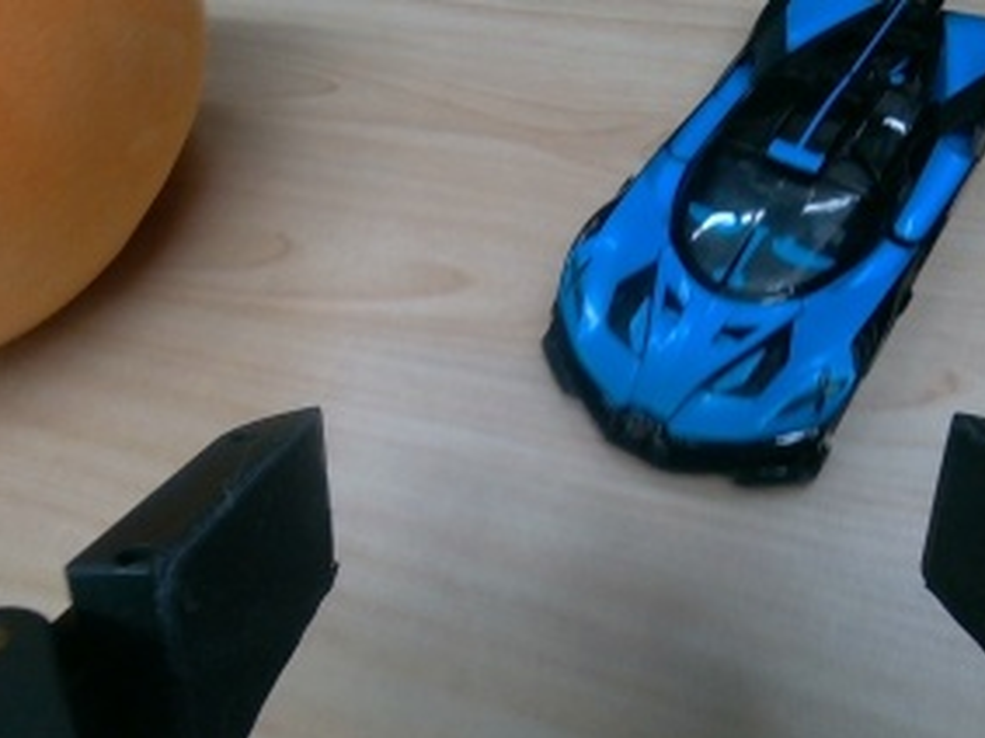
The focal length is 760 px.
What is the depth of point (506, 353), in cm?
17.9
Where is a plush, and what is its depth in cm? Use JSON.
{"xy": [8, 109], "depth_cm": 13.8}
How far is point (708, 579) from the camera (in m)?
0.149
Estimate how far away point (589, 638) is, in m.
0.145
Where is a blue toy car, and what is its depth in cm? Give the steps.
Pixel: (736, 287)
Endpoints: (676, 134), (922, 266)
Size in the image = √((922 − 676)² + (266 − 134)²) = 279 px
Real size ≈ 6.2 cm
Distance from the camera = focal length × real size ÷ size in the image = 760 × 6.2 ÷ 279 = 16.9 cm
